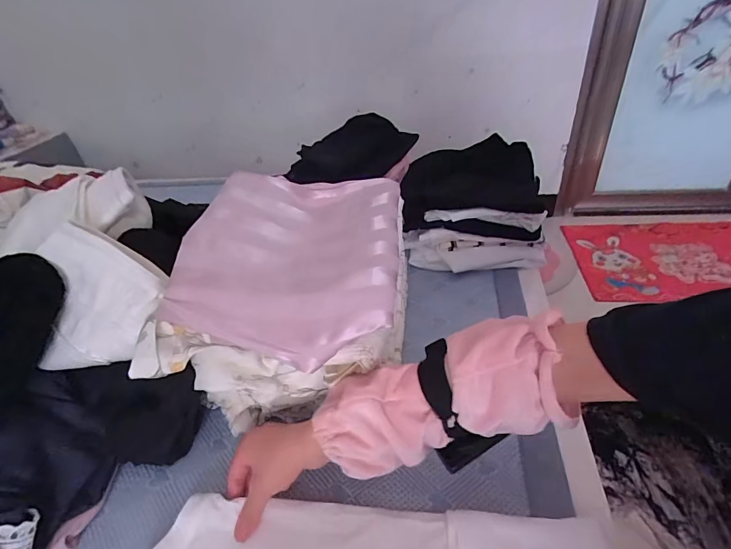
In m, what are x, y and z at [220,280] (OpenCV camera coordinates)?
(-0.143, 0.006, 0.385)

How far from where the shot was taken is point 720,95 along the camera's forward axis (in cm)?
158.7

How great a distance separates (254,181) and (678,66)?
73.50 inches

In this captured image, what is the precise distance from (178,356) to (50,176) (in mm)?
967

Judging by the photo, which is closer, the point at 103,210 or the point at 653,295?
the point at 103,210

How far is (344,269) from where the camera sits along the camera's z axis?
0.382 meters

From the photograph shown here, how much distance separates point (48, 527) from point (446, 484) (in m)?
0.383

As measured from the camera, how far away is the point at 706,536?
38.6 cm

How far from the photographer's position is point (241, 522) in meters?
0.373

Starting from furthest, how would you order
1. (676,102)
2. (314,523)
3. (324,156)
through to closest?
(676,102) → (324,156) → (314,523)

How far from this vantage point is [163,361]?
0.386 metres

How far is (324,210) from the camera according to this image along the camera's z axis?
0.502 metres

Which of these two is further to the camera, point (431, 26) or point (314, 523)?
point (431, 26)

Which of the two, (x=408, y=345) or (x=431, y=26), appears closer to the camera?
(x=408, y=345)

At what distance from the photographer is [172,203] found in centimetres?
71.1

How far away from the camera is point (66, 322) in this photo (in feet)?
1.427

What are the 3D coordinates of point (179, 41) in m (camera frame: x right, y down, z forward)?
(-0.555, -0.696, 1.174)

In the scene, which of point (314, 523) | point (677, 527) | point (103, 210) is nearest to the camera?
point (314, 523)

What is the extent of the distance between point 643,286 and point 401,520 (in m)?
1.262

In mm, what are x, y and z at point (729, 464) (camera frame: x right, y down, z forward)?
(365, 191, 393)

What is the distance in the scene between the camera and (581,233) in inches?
61.67

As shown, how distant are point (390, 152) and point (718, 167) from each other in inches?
65.52

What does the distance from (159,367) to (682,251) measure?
173.7cm
